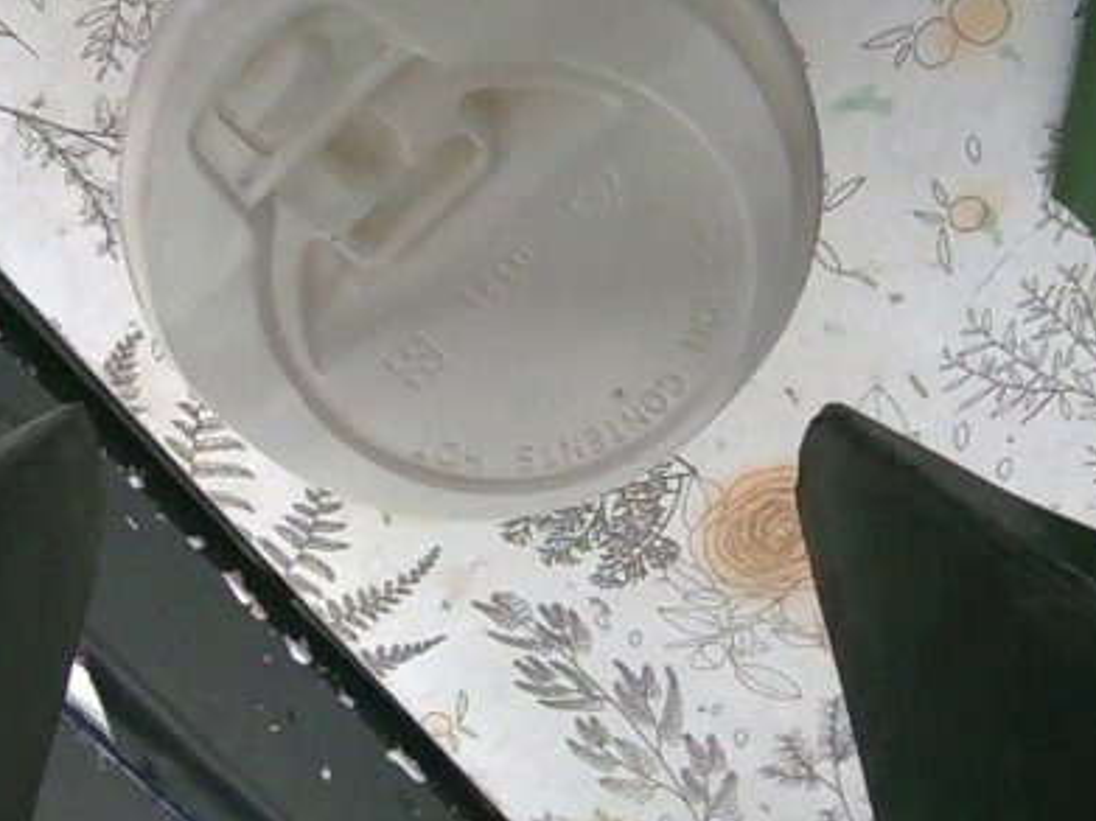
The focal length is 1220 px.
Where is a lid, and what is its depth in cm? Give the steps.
Pixel: (472, 152)
Opposite edges: (121, 183), (817, 183)
Size in pixels = 817 − 121 = 696 px
Real size ≈ 8.2 cm
Distance from the camera = focal length × real size ÷ size in pixels = 1220 × 8.2 ÷ 696 = 14.4 cm
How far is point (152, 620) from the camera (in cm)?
30.1
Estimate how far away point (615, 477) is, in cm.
16.0
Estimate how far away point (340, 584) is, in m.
0.296
